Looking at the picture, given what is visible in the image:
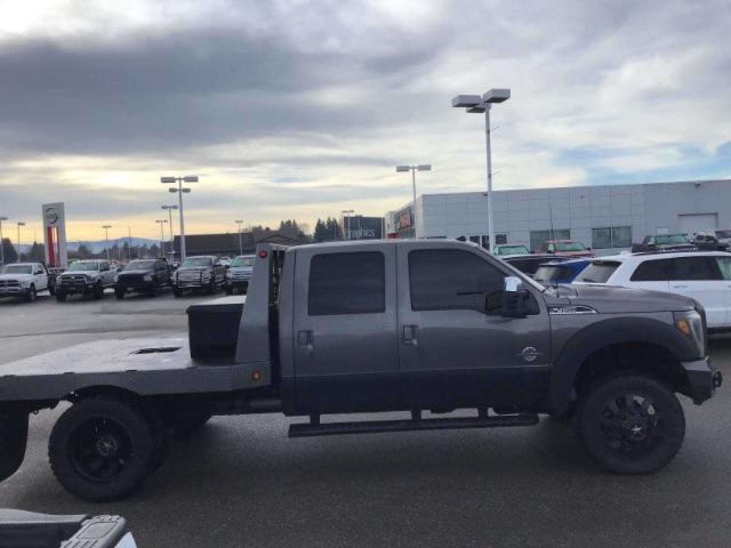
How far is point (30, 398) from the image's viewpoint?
5043mm

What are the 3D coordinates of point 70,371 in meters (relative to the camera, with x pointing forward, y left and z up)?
(5.12, 2.30, -0.76)

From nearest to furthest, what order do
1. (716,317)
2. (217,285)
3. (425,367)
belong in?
(425,367) < (716,317) < (217,285)

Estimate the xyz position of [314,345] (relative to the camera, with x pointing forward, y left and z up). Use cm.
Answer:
(522, 40, -57)

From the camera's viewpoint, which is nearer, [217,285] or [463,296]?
[463,296]

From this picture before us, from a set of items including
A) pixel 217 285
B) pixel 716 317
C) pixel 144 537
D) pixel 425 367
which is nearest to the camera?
pixel 144 537

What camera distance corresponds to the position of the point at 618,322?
5184 mm

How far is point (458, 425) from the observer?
5.26 m

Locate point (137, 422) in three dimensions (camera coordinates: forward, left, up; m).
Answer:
(5.07, 1.76, -1.15)

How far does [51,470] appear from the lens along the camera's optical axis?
19.3 feet

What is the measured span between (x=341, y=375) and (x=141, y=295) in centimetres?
2911

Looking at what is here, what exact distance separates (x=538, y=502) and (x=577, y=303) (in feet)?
5.22

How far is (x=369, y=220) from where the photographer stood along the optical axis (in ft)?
102

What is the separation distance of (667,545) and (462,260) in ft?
8.20

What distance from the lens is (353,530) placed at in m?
4.40

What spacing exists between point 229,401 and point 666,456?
355cm

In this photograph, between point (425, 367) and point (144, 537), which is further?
point (425, 367)

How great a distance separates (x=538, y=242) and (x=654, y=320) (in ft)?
178

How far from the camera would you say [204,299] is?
2780 cm

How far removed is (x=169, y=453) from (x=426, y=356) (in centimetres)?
281

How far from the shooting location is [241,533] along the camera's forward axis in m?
4.42

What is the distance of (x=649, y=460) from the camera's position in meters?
5.22
